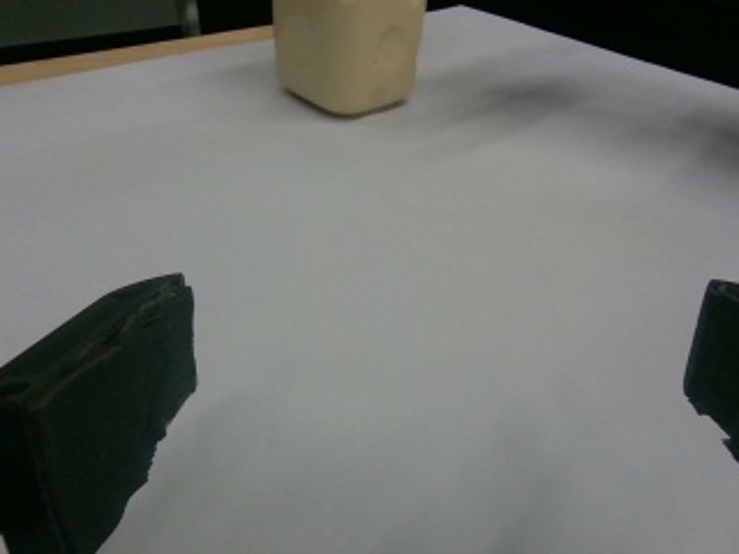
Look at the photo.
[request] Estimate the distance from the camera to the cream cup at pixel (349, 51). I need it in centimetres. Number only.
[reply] 31.8
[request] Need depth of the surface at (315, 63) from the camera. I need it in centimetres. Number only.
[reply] 33.2
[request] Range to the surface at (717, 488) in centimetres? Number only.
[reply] 16.0
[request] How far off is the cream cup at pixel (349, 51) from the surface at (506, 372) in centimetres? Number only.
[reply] 23.0
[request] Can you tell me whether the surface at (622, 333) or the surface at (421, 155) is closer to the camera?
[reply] surface at (622, 333)
